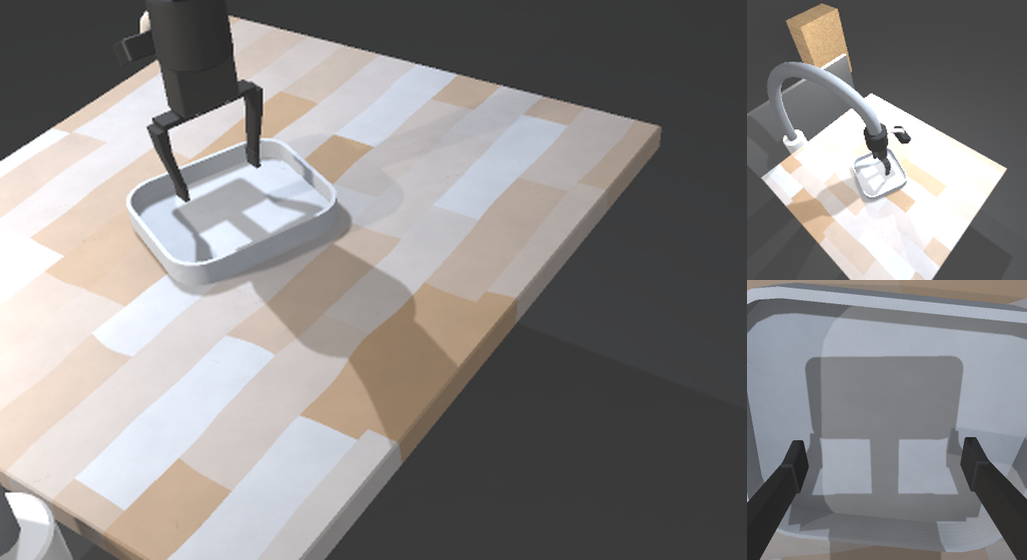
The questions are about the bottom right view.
(1) Give me the range from the camera to the tray at (892, 406). Give it in meters.
Solution: 0.165
(2) Can you estimate how far the tray at (892, 406) is from the point at (784, 557)? Give it in meters.
Solution: 0.197
(3) Straight-line distance, the point at (999, 293) to the point at (924, 454)? Give it in meters.
Solution: 0.104
(4) Which of the point at (1024, 320) and the point at (924, 454) is at the front, depth-wise?
Solution: point at (1024, 320)
(5) Which sits further from the lens, the point at (994, 531) or the point at (999, 293)?
Solution: point at (994, 531)
